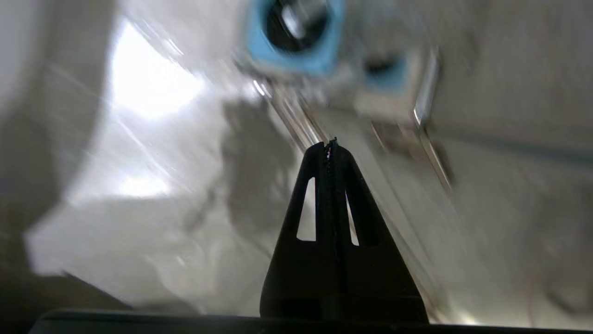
The estimated depth of point x=64, y=106 from the camera is 409mm.
Seen from the camera, point x=449, y=309 lies at a depth of 754mm.
Weighing point x=319, y=49 against point x=36, y=139 for camera distance, the nearer is point x=319, y=49.
Measured from the camera, point x=316, y=61 is 343mm away.
